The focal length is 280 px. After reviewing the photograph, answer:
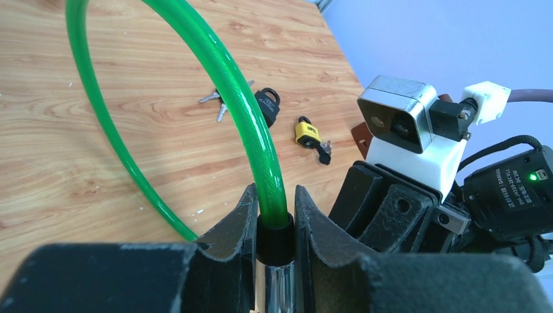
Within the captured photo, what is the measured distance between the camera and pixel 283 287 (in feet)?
0.406

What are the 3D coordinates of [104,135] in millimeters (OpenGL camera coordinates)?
(-212, 28, -334)

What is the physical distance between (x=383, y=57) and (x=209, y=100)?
575mm

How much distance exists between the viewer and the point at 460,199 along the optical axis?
216mm

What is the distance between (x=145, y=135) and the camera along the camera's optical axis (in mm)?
363

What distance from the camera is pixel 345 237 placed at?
3.27 inches

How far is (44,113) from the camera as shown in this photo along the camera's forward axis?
30.7 cm

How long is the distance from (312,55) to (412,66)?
279mm

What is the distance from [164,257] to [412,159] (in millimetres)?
179

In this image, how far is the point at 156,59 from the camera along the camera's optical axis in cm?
42.5

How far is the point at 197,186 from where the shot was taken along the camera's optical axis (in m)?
0.375

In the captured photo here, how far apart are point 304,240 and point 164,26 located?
49.4cm

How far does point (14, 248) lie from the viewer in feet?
0.814

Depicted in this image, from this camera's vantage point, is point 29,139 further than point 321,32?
No

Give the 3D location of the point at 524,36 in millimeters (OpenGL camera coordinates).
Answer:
(508, 257, -583)

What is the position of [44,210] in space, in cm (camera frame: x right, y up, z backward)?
(-23.1, -5.1, -27.1)

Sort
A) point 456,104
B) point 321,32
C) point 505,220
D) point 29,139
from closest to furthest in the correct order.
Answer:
point 456,104 → point 505,220 → point 29,139 → point 321,32

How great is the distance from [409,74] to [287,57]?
35.6 centimetres

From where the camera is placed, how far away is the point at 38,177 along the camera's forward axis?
0.280 m

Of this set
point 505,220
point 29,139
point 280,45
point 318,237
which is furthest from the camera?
point 280,45

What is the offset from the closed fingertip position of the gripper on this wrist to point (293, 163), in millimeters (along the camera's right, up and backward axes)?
(23, 9, -350)

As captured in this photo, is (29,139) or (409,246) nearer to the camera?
(409,246)

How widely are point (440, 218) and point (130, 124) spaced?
0.355 metres

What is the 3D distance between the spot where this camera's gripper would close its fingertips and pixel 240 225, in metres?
0.059

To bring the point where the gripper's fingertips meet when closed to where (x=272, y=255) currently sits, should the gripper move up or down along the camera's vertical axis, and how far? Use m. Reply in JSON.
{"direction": "down", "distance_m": 0.024}

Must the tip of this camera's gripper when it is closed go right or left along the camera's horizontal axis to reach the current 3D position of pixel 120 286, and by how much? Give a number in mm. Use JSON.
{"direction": "left", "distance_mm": 17}

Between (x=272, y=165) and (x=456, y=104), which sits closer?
(x=272, y=165)
